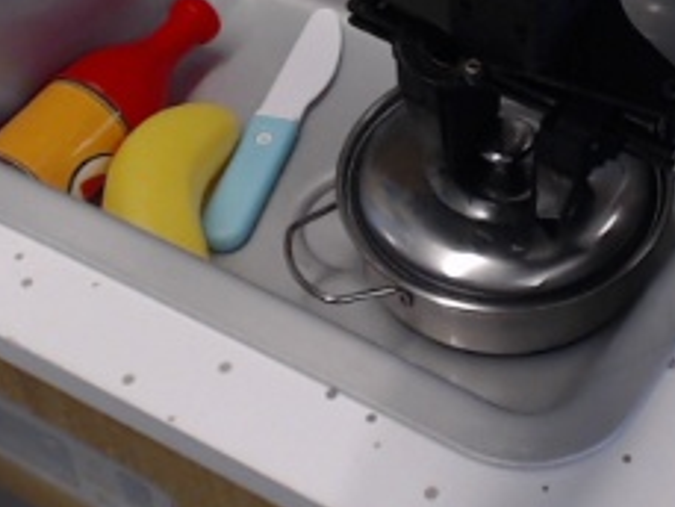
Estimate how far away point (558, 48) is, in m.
0.467
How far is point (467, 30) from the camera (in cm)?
46.6
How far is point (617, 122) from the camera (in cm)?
47.7
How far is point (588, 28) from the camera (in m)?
0.473
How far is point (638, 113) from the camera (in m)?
0.479
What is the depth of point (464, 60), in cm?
49.0
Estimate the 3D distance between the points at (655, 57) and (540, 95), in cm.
3.6
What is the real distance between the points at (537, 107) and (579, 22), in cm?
3.0
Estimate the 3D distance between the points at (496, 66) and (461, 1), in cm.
2.1
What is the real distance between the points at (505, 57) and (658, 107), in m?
0.042
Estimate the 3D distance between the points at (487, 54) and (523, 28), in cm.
1.9
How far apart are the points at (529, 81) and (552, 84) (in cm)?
0.6
